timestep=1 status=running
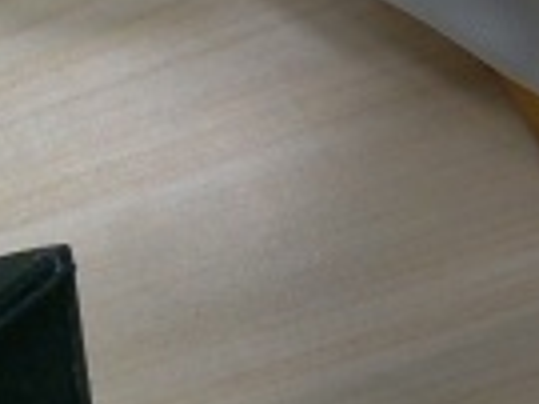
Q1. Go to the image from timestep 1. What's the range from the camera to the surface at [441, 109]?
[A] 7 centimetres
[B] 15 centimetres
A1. B

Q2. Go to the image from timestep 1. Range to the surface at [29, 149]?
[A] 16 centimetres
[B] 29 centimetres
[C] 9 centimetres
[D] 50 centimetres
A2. A

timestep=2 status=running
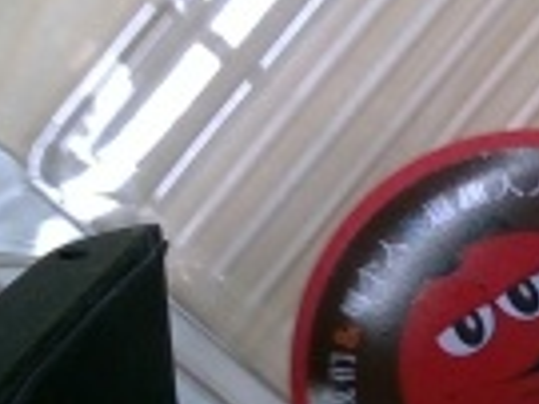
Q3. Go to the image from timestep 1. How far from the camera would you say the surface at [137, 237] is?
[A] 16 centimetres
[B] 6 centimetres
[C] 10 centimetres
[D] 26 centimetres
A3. A

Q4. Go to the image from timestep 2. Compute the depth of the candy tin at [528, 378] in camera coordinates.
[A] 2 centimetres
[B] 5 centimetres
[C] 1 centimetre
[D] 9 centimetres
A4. D

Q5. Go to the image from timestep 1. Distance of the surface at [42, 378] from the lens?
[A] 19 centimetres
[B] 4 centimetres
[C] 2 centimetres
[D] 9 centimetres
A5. D

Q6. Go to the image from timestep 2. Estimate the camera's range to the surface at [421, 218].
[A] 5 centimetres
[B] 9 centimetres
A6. B

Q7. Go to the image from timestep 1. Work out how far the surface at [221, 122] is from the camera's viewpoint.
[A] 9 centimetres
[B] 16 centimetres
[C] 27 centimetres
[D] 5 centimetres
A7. B

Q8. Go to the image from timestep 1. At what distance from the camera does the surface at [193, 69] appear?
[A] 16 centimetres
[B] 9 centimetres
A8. A

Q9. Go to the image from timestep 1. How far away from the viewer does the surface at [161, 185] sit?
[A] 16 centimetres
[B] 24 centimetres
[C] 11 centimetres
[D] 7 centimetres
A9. A

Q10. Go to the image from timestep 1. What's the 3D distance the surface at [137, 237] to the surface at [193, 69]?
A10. 3 centimetres.

